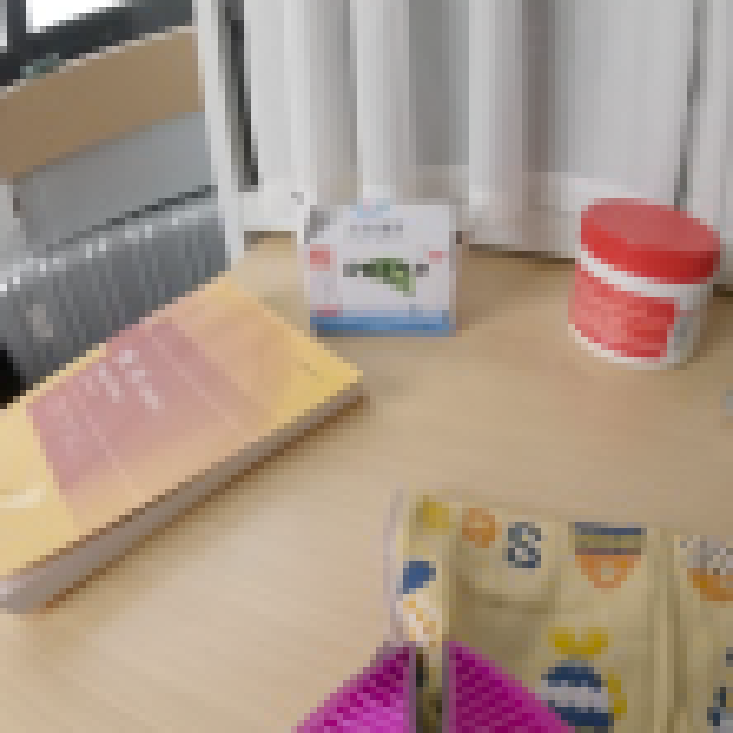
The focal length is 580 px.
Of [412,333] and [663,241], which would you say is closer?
[663,241]

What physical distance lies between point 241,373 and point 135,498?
10.6 centimetres

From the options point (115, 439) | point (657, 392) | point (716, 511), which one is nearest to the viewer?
point (716, 511)

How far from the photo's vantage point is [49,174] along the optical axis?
2.142 ft

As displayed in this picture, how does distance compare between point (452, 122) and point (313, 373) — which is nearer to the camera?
point (313, 373)

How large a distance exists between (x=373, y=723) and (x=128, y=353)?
13.17 inches

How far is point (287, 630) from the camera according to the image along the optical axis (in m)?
0.229

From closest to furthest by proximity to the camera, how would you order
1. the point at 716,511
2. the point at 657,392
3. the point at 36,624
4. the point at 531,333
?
the point at 36,624 → the point at 716,511 → the point at 657,392 → the point at 531,333

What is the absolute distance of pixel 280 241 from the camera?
1.869 feet

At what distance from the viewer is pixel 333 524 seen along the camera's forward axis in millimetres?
276

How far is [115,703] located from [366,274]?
0.296m

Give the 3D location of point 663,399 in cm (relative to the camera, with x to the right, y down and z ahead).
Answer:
(18.7, 1.8, 33.2)

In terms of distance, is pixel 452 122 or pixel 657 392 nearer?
pixel 657 392

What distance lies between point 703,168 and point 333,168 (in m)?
0.269

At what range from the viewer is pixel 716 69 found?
290mm

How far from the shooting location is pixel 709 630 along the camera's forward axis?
0.196 m

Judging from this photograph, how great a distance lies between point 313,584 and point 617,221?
0.284m

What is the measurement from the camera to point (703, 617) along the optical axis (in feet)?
0.662

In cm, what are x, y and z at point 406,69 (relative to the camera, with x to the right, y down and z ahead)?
(2.4, -21.8, 38.2)

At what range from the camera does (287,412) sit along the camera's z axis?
315mm

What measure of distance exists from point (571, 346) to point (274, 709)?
29.8cm

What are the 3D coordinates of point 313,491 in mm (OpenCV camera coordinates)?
(-28, 64, 295)

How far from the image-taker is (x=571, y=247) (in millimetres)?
464
